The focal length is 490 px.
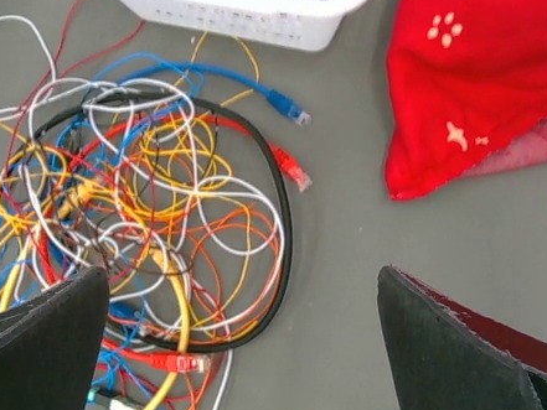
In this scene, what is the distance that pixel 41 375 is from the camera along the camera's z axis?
9.8 centimetres

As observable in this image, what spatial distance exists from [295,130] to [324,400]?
221 mm

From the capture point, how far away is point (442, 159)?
0.380 metres

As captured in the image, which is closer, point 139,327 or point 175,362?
point 175,362

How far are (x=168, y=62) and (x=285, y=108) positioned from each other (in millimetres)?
125

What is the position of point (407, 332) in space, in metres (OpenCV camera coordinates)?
(0.034, 0.032, 0.123)

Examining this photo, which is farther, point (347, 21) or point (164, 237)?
point (347, 21)

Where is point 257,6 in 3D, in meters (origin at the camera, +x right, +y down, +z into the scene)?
(-0.012, -0.140, 0.345)

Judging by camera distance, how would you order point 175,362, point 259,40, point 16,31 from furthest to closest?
point 16,31
point 259,40
point 175,362

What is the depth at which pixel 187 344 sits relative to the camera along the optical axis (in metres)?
0.363

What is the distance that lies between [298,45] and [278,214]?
0.518 feet

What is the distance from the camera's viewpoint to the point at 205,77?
451 millimetres

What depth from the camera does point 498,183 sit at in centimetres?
39.4

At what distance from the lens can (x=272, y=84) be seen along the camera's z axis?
443mm

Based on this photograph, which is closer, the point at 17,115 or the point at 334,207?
the point at 334,207

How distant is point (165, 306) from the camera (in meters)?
0.384

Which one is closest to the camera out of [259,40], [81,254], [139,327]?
[139,327]

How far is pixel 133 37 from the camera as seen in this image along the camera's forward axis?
0.475 m

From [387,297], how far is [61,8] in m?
0.493

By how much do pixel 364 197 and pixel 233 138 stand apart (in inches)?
4.89

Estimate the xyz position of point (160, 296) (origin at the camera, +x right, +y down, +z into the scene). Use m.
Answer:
(-0.091, 0.074, 0.386)

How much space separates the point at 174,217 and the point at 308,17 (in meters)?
0.191

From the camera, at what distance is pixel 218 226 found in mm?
404
